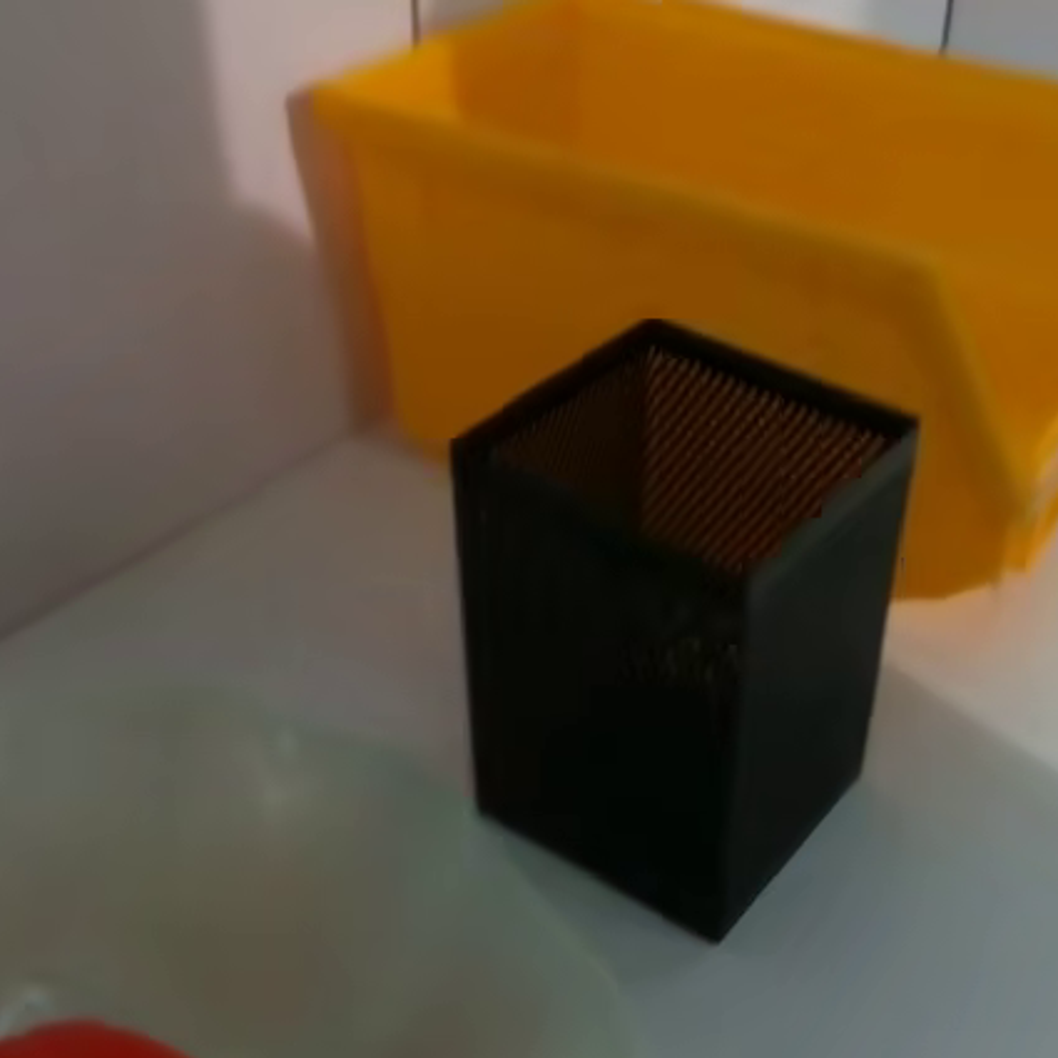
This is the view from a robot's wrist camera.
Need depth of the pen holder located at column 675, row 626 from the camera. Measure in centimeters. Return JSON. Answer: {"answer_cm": 29.5}
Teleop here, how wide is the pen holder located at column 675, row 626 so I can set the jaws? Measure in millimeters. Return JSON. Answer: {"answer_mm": 101}
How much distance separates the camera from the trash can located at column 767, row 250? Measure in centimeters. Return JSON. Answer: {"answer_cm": 38.0}
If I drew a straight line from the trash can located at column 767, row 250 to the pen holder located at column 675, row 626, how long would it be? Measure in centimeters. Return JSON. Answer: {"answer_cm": 12.8}
